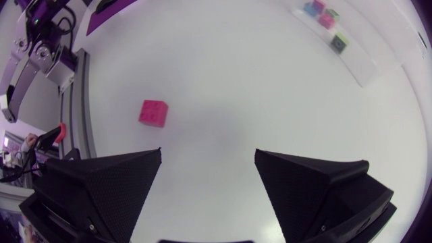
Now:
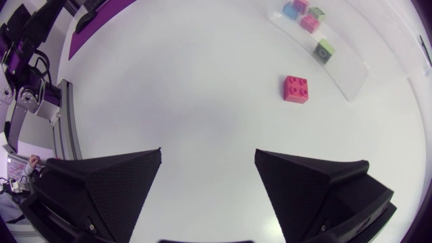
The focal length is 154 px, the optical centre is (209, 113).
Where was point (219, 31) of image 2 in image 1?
[249, 17]
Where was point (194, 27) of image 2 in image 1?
[226, 11]
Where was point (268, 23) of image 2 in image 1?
[291, 16]
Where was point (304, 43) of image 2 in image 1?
[322, 35]
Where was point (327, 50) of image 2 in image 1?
[343, 41]
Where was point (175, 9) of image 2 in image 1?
out of view
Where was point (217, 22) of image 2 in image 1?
[246, 10]
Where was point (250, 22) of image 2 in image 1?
[276, 14]
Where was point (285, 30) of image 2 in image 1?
[305, 23]
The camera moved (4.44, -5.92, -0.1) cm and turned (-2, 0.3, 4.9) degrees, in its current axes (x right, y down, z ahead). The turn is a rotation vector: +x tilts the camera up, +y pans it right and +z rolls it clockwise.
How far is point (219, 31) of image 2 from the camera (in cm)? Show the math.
In image 1: (249, 17)
Lens distortion: too large to triangulate
Estimated depth ≈ 25.3 cm
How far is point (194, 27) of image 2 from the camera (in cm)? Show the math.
In image 1: (226, 11)
Lens distortion: too large to triangulate
Estimated depth ≈ 26.5 cm
